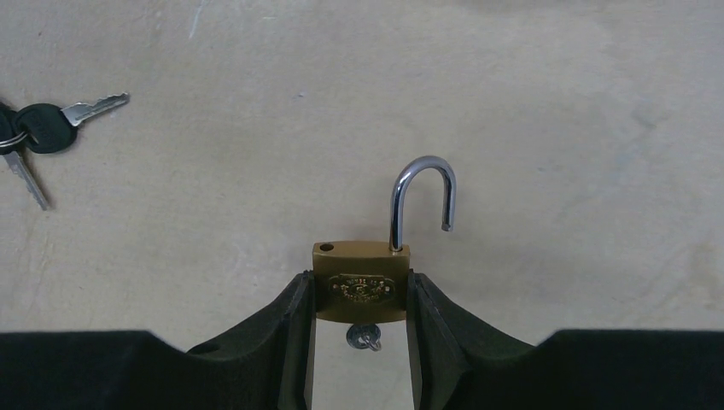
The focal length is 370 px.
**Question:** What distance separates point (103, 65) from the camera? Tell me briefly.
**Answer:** About 17 cm from the camera.

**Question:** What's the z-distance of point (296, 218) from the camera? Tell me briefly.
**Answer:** 18 cm, roughly.

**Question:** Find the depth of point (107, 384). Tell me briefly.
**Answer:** Roughly 3 cm from the viewpoint.

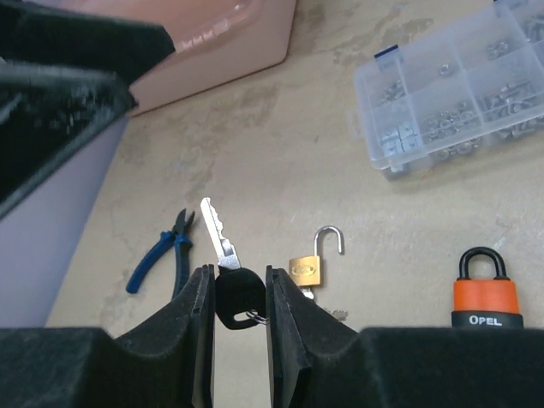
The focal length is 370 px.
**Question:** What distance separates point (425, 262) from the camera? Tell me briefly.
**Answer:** About 34 cm from the camera.

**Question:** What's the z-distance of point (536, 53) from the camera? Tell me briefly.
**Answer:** 33 cm, roughly.

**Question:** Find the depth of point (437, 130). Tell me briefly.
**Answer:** Roughly 35 cm from the viewpoint.

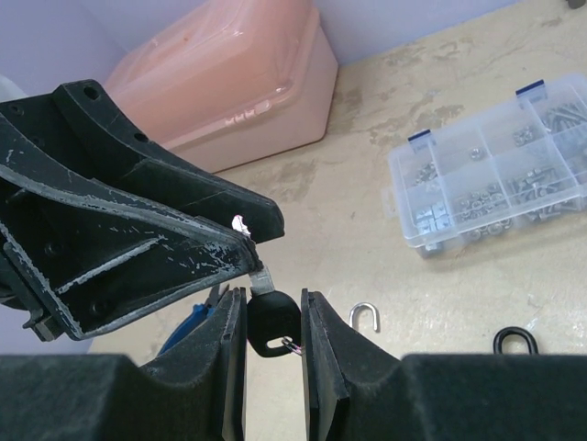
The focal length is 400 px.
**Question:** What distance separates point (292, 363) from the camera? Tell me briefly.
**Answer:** About 44 cm from the camera.

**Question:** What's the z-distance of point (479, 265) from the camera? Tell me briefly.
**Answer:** 39 cm, roughly.

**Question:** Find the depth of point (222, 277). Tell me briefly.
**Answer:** Roughly 14 cm from the viewpoint.

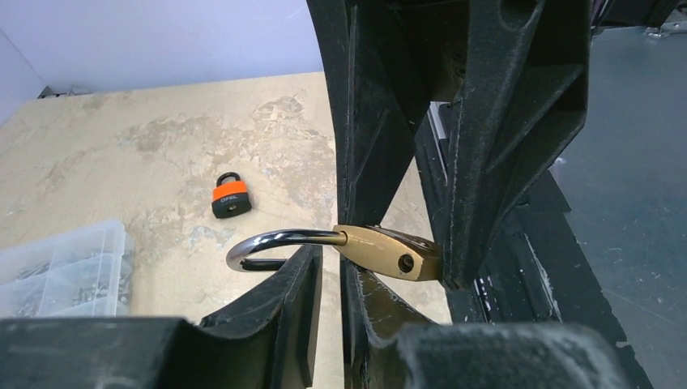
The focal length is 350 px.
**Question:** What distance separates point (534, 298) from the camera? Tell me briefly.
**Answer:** About 34 cm from the camera.

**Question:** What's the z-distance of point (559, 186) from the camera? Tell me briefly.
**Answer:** 42 cm, roughly.

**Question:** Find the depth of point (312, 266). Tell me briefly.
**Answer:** Roughly 12 cm from the viewpoint.

